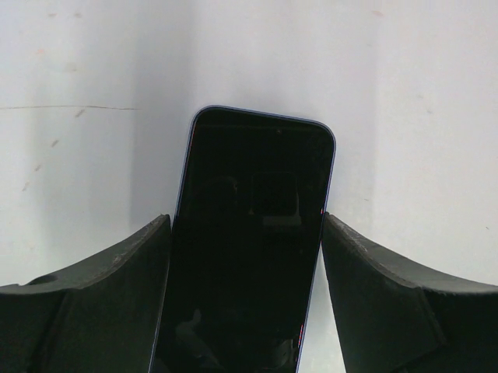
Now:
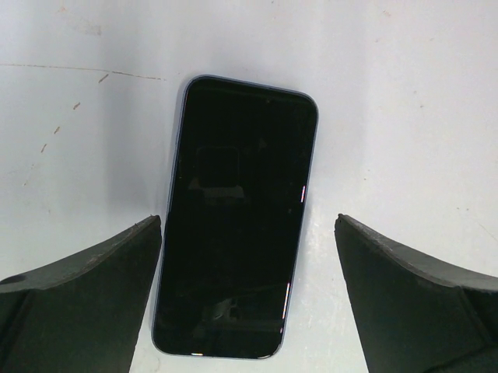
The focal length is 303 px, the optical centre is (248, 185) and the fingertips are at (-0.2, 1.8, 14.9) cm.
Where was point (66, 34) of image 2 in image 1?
[42, 74]
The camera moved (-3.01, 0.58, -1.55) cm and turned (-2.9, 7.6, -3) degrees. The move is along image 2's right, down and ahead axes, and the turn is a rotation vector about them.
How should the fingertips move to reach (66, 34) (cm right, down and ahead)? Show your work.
Match in image 1: (42, 74)
Lens distortion: small
Without the rotation = (42, 74) rotated by (2.9, -7.6, 3) degrees = (-21, 30)
Disparity in x = -21 - 66 = -87 px
Pixels from centre = -21 - 248 = -269 px
Depth = (focal length * move right - pixels from centre * move ahead) / disparity = (303 * (-3.01) - (-269) * (-1.55)) / (-87) = (-912.03 - 416.95) / (-87) = -1328.98 / (-87) = 15.3 cm
Right of the camera = (x - centre x) * depth / focal length = (66 - 248) * 15.3 / 303 = -9.2 cm
Down from the camera = (y - centre y) * depth / focal length = (34 - 185) * 15.3 / 303 = -7.6 cm
Offset = (right, down, depth) - fingertips = (-9.2, -7.6, 15.3) - (-0.2, 1.8, 14.9) = (-9.0, -9.4, 0.4) cm
Between the fingers? no
